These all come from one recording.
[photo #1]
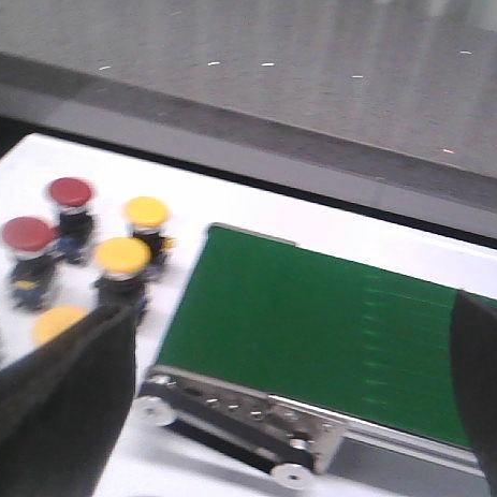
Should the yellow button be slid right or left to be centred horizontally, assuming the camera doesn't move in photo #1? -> Right
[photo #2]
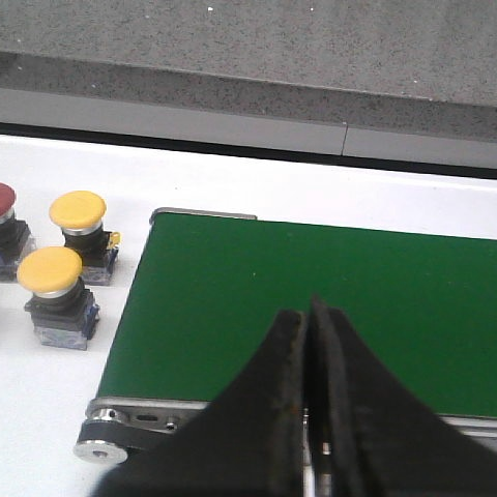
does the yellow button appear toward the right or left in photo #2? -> Left
